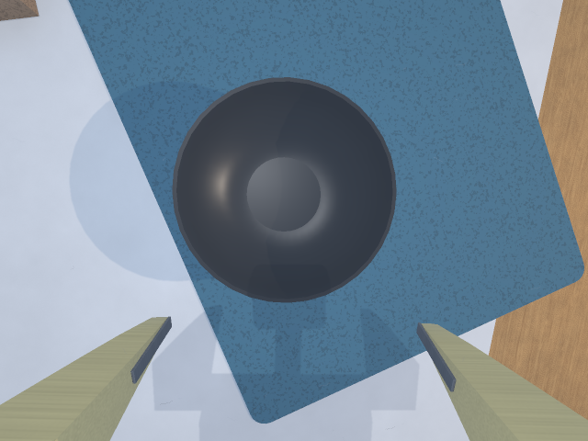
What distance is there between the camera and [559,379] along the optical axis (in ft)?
4.501

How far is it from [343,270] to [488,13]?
285 mm

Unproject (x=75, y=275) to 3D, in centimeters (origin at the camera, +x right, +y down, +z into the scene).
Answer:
(-19.1, 4.8, 25.9)

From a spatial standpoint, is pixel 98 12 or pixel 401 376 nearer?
pixel 98 12

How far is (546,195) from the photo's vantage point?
0.984ft

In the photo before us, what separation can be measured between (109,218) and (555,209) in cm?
43.0

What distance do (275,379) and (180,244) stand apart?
155mm

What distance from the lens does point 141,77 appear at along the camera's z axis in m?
0.256

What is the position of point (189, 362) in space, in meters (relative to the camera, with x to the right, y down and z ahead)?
(-0.096, 0.131, 0.273)

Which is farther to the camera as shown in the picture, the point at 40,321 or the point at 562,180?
the point at 562,180

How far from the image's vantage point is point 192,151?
0.223 m

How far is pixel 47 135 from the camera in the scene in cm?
25.1

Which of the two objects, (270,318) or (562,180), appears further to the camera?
(562,180)

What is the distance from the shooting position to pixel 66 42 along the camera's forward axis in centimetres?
25.0

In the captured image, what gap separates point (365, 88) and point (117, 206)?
24.8cm

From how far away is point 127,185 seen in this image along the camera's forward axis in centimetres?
26.0

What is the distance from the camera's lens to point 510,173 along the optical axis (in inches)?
11.61
